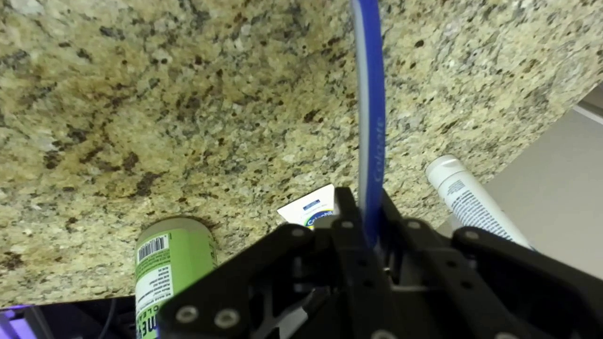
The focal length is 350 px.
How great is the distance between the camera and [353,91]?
0.255 meters

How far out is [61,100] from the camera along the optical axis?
192mm

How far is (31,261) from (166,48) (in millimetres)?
224

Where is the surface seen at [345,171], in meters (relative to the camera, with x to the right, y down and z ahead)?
(0.042, 0.000, 0.326)

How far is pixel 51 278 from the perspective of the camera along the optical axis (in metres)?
0.307

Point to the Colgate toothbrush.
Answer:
(373, 113)

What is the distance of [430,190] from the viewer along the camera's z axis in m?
0.414

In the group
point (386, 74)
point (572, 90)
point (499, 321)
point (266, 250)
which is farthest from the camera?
point (572, 90)

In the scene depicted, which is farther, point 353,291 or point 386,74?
point 386,74

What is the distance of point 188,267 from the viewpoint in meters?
0.263

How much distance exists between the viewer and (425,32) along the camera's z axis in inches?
9.36

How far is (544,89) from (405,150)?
15.0 cm

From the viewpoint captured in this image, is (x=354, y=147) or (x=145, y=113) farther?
(x=354, y=147)

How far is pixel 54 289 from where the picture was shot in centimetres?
32.1

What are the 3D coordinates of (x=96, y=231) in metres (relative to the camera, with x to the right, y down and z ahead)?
(-0.166, 0.049, 0.279)

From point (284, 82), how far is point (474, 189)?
0.217 meters

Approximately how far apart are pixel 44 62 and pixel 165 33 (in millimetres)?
61

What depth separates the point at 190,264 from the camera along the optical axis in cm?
26.5
